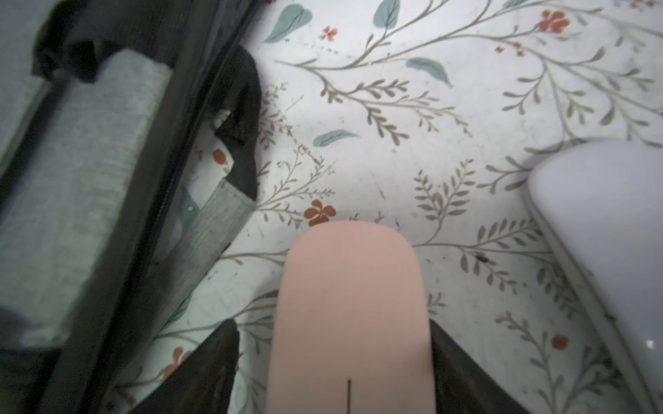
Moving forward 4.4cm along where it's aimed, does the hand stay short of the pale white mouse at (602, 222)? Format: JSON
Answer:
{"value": false}
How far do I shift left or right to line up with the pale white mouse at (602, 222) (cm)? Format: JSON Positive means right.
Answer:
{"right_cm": 10.9}
